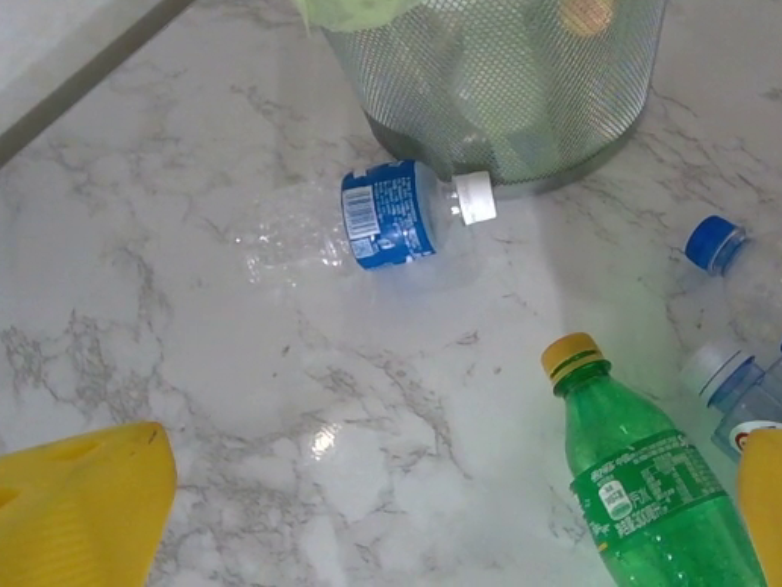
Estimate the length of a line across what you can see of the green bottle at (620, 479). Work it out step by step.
Actual size ≈ 5.4 cm
Edge pixels: (578, 498), (694, 447)
Size in pixels = √((694 - 578)² + (498 - 447)²) = 127 px
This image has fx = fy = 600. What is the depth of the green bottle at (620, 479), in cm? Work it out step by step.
Distance = focal length · actual size / size in pixels = 600 · 5.4 / 127 = 25.5 cm
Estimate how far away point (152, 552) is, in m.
0.090
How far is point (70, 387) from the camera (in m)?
0.388
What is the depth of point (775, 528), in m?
0.084
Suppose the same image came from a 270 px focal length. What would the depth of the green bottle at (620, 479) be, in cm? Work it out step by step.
Distance = focal length · actual size / size in pixels = 270 · 5.4 / 127 = 11.5 cm
